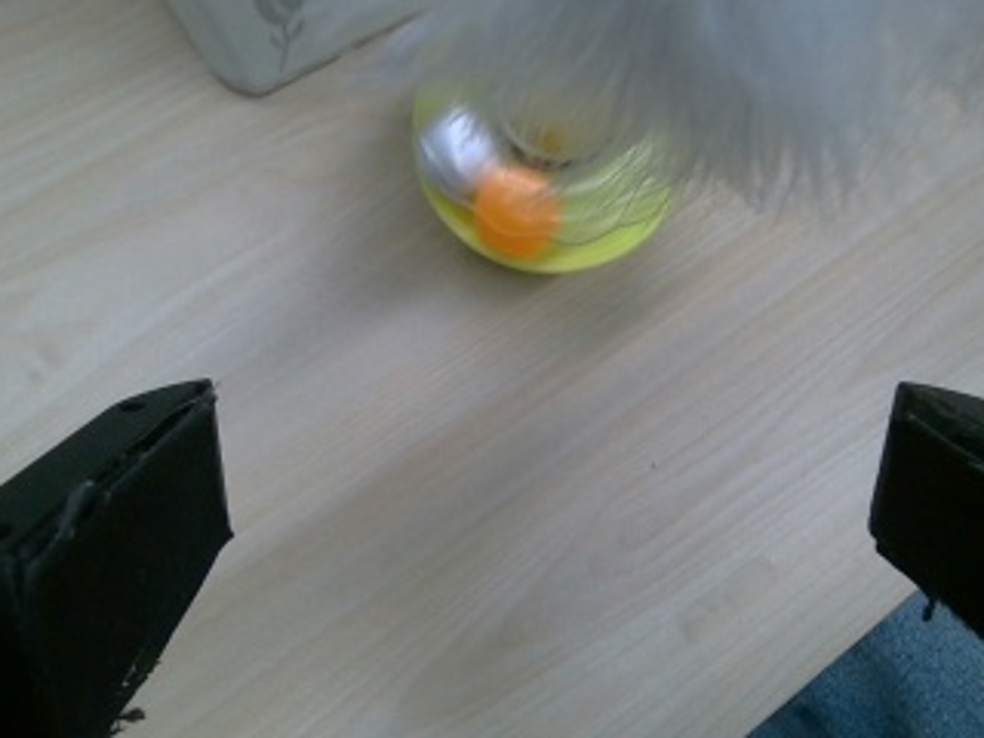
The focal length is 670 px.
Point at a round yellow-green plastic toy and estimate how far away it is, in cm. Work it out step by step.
Location: (545, 216)
Edge pixels: (418, 166), (657, 226)
Size in pixels = √((657 − 418)² + (226 − 166)²) = 246 px
Real size ≈ 7.7 cm
Distance from the camera = focal length × real size ÷ size in pixels = 670 × 7.7 ÷ 246 = 21.0 cm
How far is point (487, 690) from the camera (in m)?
0.214
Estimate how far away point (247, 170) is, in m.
0.244
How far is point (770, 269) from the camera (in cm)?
24.9
